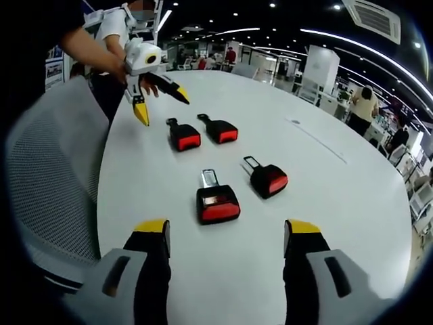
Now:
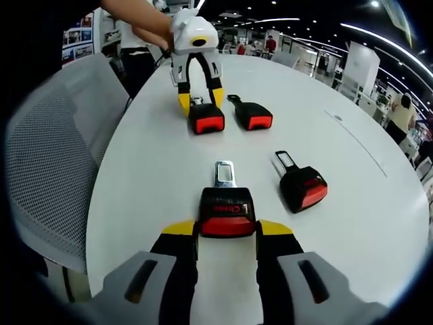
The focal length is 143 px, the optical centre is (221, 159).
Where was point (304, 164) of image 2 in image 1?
[267, 163]
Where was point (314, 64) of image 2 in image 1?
[273, 70]
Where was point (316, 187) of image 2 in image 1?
[278, 178]
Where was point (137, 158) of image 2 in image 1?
[132, 175]
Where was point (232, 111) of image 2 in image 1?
[203, 128]
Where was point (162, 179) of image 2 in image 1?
[160, 189]
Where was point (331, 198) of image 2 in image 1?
[293, 186]
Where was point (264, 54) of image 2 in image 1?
[224, 66]
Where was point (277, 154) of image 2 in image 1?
[245, 159]
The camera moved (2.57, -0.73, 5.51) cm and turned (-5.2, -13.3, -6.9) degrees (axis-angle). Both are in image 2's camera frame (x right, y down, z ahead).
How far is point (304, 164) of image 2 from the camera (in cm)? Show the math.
In image 1: (267, 163)
Lens distortion: too large to triangulate
Estimated depth ≈ 20.5 cm
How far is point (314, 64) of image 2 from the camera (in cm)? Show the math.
In image 1: (273, 70)
Lens distortion: too large to triangulate
Estimated depth ≈ 359.2 cm
